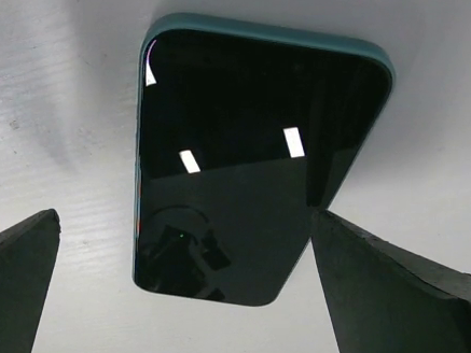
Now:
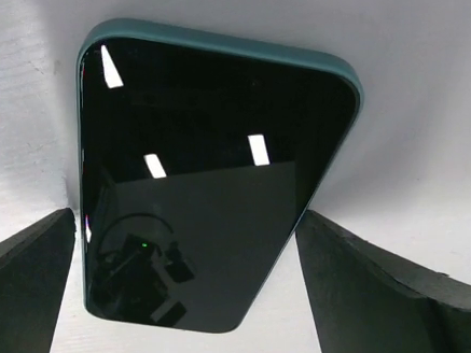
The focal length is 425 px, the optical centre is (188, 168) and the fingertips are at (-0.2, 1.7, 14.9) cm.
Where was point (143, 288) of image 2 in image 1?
[181, 276]
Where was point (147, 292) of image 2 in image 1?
[185, 279]
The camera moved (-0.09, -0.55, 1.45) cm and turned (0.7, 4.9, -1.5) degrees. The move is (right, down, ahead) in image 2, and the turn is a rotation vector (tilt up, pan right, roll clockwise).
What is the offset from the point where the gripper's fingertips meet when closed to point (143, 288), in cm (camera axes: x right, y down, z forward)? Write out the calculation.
In image 1: (181, 276)
Lens distortion: small
Without the rotation = (181, 276) rotated by (-0.7, -4.9, 1.5) degrees = (141, 281)
Parallax in y = 281 - 288 = -7 px, too small to triangulate
Estimated depth ≈ 16.7 cm
Right of the camera = (x - centre x) * depth / focal length = (143 - 188) * 16.7 / 425 = -1.8 cm
Down from the camera = (y - centre y) * depth / focal length = (288 - 168) * 16.7 / 425 = 4.7 cm
From the fingertips = (right, down, depth) - fingertips = (-1.8, 4.7, 16.7) - (-0.2, 1.7, 14.9) = (-1.6, 3.0, 1.8) cm
Would closing now pinch that exact spot? no
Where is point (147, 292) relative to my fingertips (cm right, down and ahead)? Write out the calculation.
In image 1: (185, 279)
Lens distortion: small
Without the rotation = (185, 279) rotated by (-0.7, -4.9, 1.5) degrees = (145, 284)
Parallax in y = 284 - 292 = -8 px, too small to triangulate
Estimated depth ≈ 16.8 cm
Right of the camera = (x - centre x) * depth / focal length = (147 - 188) * 16.8 / 425 = -1.6 cm
Down from the camera = (y - centre y) * depth / focal length = (292 - 168) * 16.8 / 425 = 4.9 cm
From the fingertips = (right, down, depth) - fingertips = (-1.6, 4.9, 16.8) - (-0.2, 1.7, 14.9) = (-1.4, 3.2, 1.9) cm
Would closing now pinch that exact spot? no
